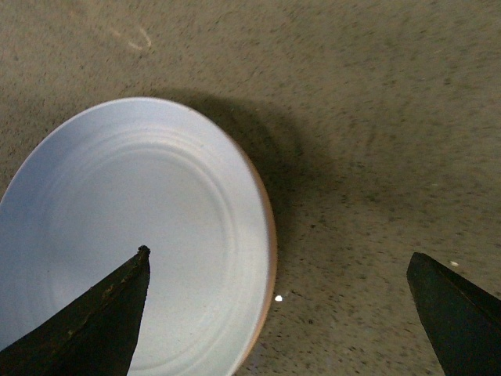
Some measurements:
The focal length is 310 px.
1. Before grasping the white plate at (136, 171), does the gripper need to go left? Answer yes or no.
yes
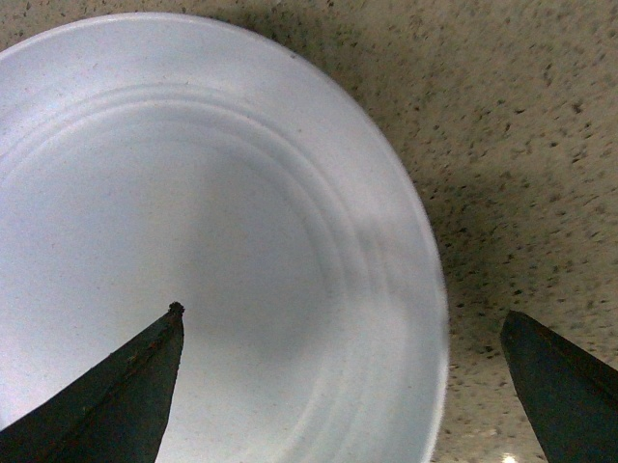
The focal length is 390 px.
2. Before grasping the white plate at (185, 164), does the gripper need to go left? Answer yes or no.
yes
